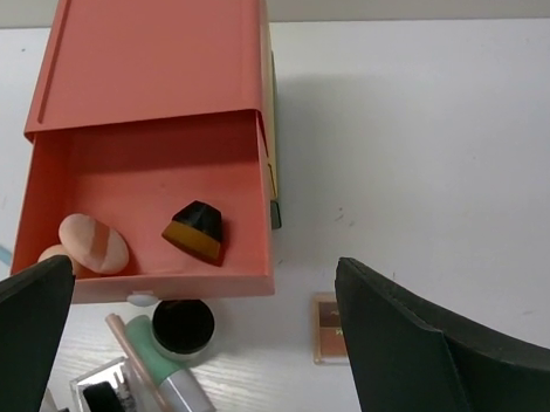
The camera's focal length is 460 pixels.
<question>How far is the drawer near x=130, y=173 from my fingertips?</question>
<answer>26.3 centimetres.</answer>
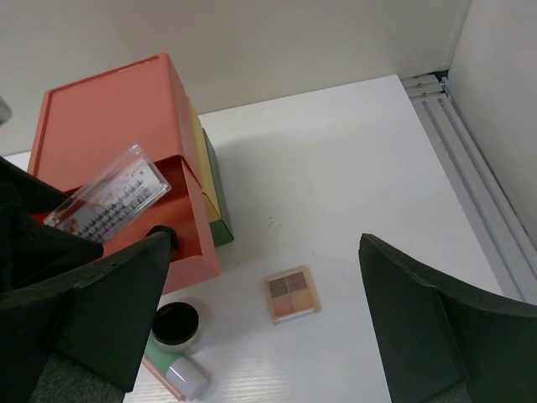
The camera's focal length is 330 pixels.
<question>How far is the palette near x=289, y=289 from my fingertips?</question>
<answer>33.7 centimetres.</answer>
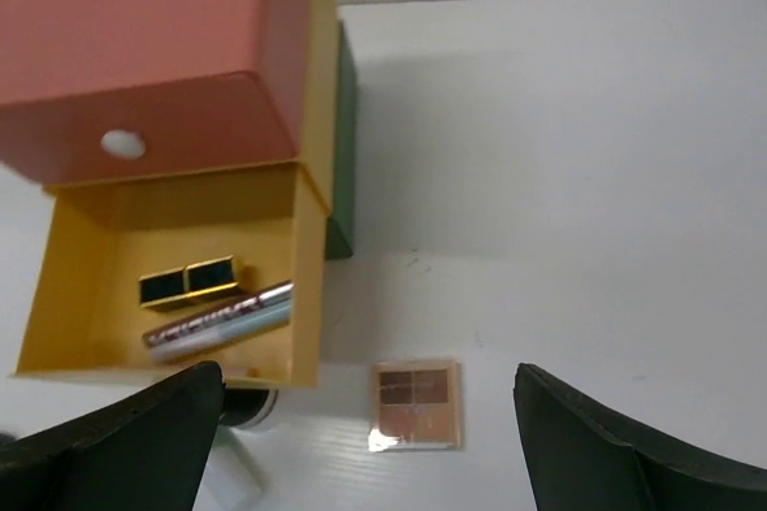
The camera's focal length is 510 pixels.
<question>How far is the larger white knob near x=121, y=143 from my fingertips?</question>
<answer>22.6 centimetres.</answer>
